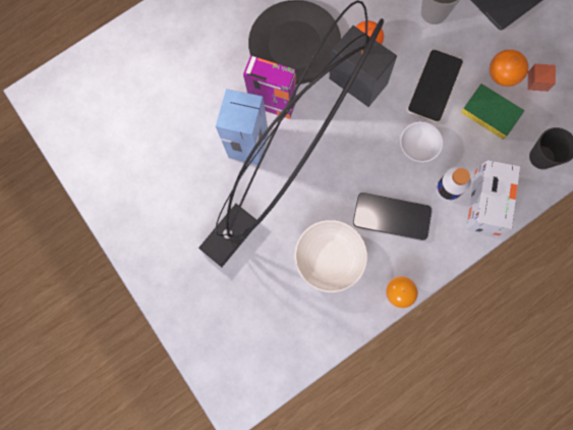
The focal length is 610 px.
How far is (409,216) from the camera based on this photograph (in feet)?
3.976

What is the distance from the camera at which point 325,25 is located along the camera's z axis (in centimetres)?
129.1

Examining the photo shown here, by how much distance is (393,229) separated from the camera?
1208 mm

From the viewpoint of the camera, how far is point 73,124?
1.277m

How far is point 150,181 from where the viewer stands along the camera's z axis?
1.248 metres

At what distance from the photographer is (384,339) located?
2.070 m

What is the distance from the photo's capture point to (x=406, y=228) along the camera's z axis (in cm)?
120.7

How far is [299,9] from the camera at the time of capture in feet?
4.264

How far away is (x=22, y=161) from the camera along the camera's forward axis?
222.4 cm
